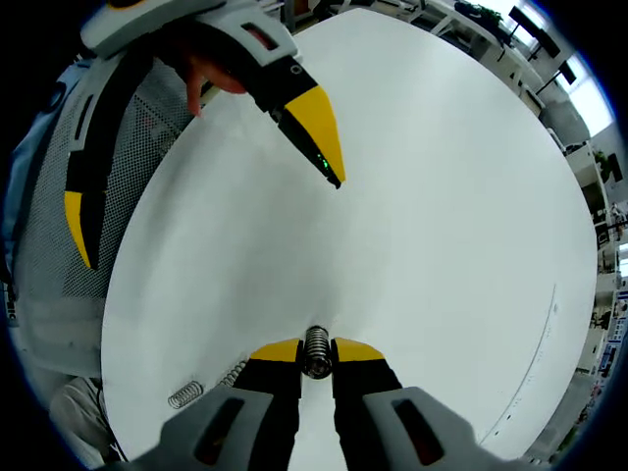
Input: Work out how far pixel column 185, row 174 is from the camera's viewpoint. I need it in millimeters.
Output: About 165 mm.
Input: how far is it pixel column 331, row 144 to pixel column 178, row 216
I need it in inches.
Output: About 6.1 in.
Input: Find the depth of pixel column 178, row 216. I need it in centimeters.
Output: About 15.9 cm.
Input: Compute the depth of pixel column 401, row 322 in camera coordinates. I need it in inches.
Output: About 6.0 in.
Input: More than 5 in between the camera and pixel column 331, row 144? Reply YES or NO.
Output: NO.
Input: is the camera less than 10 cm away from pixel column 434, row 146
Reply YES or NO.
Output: NO.
